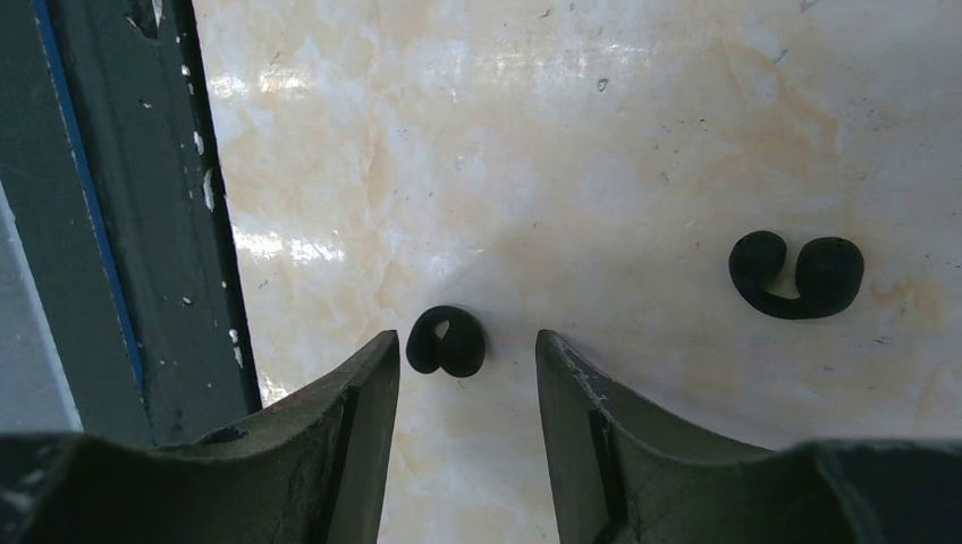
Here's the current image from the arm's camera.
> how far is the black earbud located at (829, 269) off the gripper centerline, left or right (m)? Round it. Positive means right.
0.08
